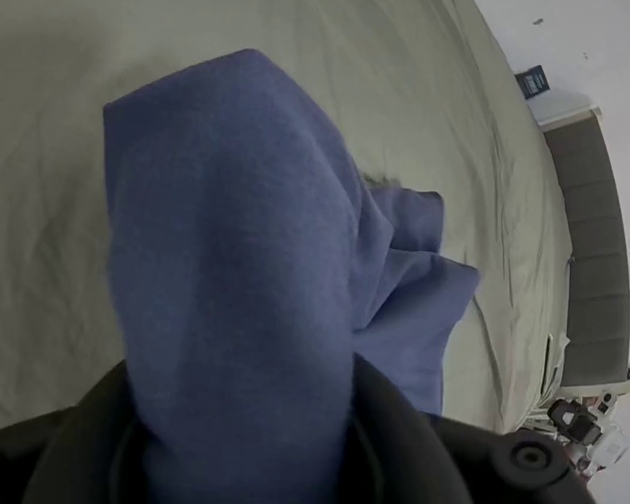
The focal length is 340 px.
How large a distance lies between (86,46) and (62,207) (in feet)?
0.192

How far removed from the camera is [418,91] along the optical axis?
255 millimetres

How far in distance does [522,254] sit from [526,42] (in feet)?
3.373

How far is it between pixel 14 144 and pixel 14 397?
79mm

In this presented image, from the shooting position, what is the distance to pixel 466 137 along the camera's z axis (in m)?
0.334

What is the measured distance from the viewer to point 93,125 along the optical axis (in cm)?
8.7

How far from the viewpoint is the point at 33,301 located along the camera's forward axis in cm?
7.5

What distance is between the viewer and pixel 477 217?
336 millimetres

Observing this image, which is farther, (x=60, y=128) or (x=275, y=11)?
(x=275, y=11)

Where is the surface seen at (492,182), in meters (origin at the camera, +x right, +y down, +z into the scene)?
(0.231, -0.077, 0.397)

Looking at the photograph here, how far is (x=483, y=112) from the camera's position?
415 mm

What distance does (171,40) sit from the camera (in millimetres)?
105

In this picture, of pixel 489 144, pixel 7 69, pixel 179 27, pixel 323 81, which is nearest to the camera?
pixel 7 69

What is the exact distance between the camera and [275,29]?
0.479 feet

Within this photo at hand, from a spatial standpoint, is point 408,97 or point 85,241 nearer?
point 85,241

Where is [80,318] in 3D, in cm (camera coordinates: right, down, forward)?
(-6.9, 2.4, 8.6)

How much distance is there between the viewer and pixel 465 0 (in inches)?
24.61

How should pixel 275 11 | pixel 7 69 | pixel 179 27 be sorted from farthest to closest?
1. pixel 275 11
2. pixel 179 27
3. pixel 7 69

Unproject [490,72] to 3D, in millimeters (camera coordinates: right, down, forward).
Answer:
(372, -332, 566)

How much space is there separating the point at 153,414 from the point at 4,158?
0.277 ft

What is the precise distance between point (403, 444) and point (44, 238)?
0.106m

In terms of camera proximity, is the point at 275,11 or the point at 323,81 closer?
the point at 275,11

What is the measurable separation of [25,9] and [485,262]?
41.3cm
